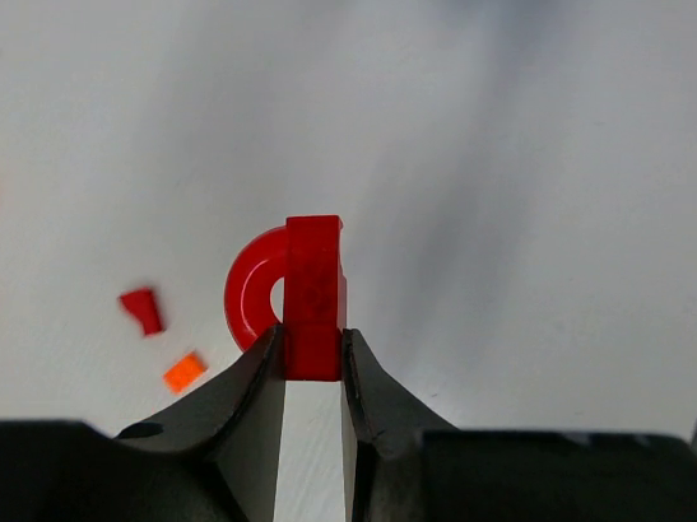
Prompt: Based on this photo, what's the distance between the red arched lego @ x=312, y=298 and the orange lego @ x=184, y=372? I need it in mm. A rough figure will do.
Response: 221 mm

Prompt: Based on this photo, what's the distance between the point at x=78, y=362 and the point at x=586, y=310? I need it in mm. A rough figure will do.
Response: 349 mm

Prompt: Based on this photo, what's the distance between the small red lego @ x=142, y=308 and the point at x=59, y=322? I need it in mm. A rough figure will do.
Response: 64 mm

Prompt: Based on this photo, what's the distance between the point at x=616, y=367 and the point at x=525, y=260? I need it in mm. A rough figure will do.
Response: 95 mm

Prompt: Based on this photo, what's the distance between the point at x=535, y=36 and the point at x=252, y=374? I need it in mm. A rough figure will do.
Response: 353 mm

